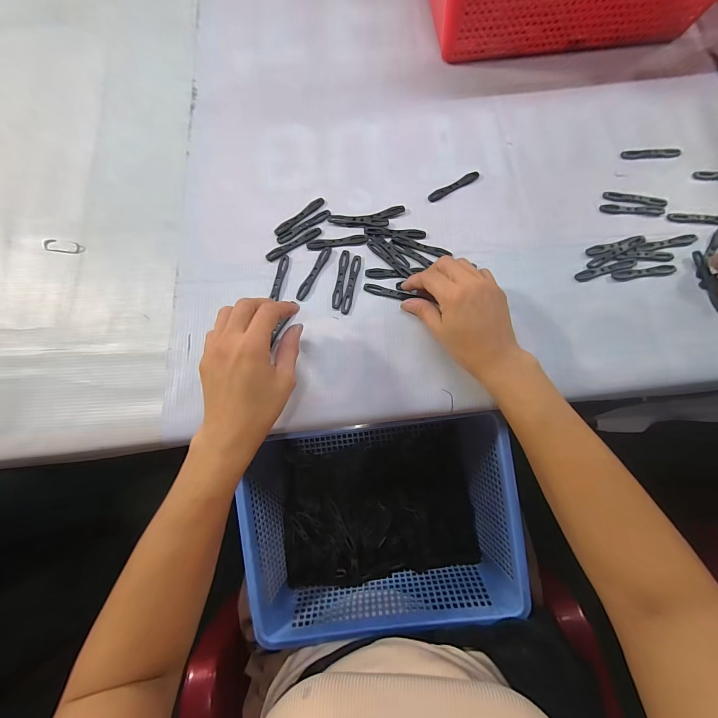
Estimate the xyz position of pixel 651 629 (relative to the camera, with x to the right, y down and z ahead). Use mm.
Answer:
(198, 183, 217)

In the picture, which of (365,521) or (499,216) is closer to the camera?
(499,216)

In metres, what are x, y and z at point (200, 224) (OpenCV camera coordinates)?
(-0.180, -0.153, 0.364)

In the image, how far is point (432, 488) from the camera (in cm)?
43.3

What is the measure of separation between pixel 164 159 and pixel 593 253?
507 millimetres

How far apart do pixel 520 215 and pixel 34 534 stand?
3.763 ft

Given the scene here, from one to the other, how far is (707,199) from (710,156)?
0.062 metres

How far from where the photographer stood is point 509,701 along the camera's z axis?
21.9 centimetres

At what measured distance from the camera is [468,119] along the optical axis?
0.400m

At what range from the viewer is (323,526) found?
42.3 cm

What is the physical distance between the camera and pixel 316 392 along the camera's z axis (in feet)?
1.058

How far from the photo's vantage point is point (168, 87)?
0.419m

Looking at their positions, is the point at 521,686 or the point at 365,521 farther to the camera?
the point at 365,521

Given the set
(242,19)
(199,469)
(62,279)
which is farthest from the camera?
(242,19)

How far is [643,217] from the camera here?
36.4cm

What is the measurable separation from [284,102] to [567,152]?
35.4 centimetres

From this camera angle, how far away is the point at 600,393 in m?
0.319

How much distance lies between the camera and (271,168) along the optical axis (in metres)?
0.381

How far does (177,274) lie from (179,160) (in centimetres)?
15.1

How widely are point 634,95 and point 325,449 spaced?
24.20 inches

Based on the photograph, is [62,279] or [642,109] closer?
[62,279]

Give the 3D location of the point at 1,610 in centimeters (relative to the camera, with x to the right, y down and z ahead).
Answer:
(-71.9, 50.5, 64.4)

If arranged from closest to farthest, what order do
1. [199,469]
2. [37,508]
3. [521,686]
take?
1. [199,469]
2. [521,686]
3. [37,508]
